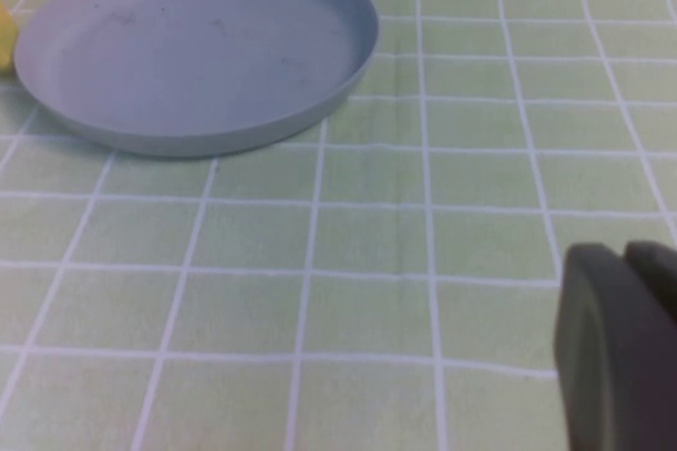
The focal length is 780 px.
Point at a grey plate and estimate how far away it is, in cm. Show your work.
Location: (206, 52)
Endpoints: (14, 53), (372, 53)
Apparent size = 372 - 14 = 358 px
Actual size ≈ 18.4 cm
Distance from the camera = focal length × actual size / apparent size = 780 × 18.4 / 358 = 40.1 cm
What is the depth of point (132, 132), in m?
0.349
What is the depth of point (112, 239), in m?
0.326
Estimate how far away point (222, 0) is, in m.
0.469
